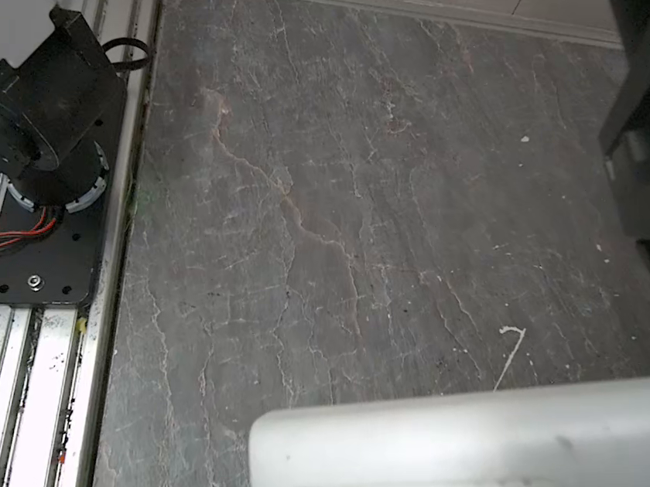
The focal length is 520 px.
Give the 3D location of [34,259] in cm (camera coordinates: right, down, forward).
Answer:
(-21.0, 1.0, 40.3)

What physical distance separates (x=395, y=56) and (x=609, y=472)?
1.711 ft

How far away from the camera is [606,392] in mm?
98

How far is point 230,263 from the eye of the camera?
43.3 centimetres

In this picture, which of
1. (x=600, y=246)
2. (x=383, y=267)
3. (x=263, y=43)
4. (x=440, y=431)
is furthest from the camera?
(x=263, y=43)

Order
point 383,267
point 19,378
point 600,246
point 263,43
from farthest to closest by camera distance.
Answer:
1. point 263,43
2. point 600,246
3. point 383,267
4. point 19,378

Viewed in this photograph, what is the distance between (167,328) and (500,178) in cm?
33.5

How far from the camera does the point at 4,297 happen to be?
389 mm

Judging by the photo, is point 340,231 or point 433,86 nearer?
point 340,231

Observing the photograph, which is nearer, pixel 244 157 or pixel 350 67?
pixel 244 157

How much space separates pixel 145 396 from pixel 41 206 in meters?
0.154

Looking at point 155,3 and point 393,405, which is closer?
point 393,405

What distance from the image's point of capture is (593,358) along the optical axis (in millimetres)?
444

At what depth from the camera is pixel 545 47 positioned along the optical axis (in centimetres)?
60.5

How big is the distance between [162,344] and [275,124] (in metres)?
0.214

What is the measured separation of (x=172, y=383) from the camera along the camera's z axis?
38.8 centimetres

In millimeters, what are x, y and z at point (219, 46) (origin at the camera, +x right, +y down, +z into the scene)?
(-103, -184, 526)

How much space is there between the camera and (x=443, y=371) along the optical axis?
0.419m

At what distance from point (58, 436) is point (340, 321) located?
20.7cm

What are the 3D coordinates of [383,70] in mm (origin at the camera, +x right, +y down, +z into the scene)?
(63, -173, 547)

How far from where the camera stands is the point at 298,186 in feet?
1.552

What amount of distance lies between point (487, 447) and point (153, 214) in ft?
1.260

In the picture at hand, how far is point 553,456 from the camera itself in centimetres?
9.7
